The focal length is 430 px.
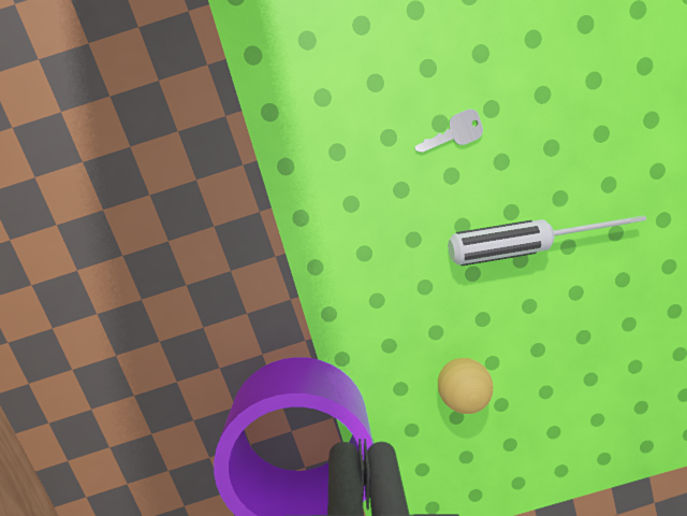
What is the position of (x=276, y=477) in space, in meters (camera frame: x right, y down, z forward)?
(-0.045, 0.147, 0.291)

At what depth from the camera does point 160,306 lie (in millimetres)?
275

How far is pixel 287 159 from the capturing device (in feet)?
0.86

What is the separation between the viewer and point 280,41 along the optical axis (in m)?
0.25

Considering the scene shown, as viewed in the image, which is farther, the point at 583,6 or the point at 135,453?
the point at 135,453

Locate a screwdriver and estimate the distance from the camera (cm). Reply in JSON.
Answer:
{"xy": [513, 240], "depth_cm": 26.0}

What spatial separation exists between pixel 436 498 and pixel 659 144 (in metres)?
0.28

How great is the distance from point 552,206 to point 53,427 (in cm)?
35.5

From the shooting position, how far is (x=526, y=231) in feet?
0.85

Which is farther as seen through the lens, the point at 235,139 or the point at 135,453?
the point at 135,453

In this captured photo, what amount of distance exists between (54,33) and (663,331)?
424 mm

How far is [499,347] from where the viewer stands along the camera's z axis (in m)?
0.29

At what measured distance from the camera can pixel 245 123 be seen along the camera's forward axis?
0.844ft

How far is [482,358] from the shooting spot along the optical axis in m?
0.29

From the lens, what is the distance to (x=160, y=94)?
0.824 feet

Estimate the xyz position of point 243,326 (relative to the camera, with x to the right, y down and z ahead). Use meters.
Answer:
(-0.065, 0.044, 0.281)

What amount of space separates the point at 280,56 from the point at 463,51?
0.11 m

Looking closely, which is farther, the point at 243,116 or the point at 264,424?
the point at 264,424

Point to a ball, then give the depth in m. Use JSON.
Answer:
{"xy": [465, 385], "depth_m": 0.263}

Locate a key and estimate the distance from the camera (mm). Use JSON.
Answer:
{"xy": [456, 130], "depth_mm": 262}
